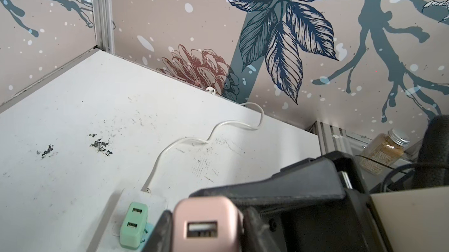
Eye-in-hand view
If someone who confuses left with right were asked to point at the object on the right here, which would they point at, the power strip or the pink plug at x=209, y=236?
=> The power strip.
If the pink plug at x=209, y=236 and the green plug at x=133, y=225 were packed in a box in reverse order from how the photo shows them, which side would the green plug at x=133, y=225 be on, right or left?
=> Right.
